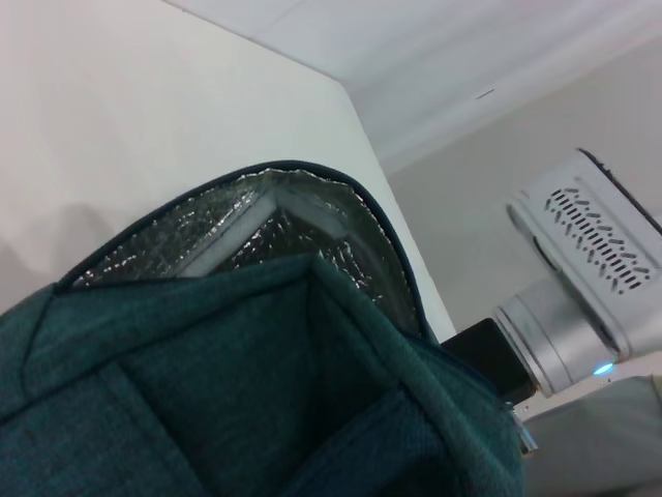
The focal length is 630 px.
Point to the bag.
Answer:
(258, 372)

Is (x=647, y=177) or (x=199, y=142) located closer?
(x=199, y=142)

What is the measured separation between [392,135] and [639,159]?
0.621 metres

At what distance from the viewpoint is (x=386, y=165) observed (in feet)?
5.013

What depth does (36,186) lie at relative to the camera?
341mm

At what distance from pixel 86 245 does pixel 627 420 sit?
77.0 cm

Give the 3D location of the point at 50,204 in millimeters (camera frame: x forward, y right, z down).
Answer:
(344, -148, -25)

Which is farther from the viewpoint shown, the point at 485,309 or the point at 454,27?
the point at 485,309

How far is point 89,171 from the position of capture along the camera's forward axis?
38.1 cm

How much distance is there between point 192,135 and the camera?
1.642ft

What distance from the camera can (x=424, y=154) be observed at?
5.258ft

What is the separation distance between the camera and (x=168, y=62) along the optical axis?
1.674 ft

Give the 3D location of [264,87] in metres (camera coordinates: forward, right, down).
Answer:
(0.653, -0.062, -0.170)

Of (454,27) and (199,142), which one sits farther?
(454,27)

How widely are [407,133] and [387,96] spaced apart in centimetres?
28.7

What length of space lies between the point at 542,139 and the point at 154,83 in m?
1.244

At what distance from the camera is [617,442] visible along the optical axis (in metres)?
0.842

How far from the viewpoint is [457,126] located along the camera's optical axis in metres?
1.439
